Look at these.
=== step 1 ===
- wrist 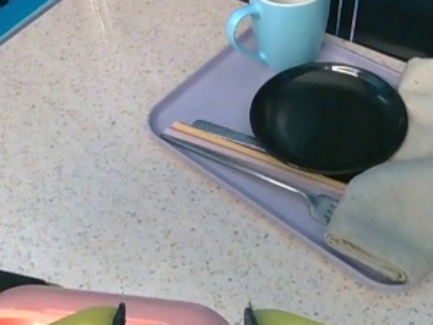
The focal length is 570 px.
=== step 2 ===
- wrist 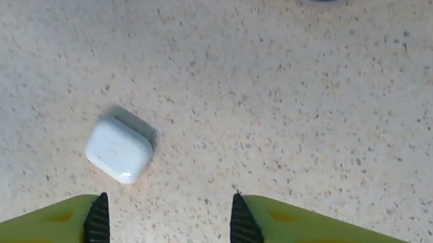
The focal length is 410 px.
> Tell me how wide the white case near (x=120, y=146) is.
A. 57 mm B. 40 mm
A. 57 mm
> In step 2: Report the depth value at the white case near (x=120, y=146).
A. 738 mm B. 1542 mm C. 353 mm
C. 353 mm
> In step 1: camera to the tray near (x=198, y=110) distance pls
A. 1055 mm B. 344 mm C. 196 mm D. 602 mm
D. 602 mm
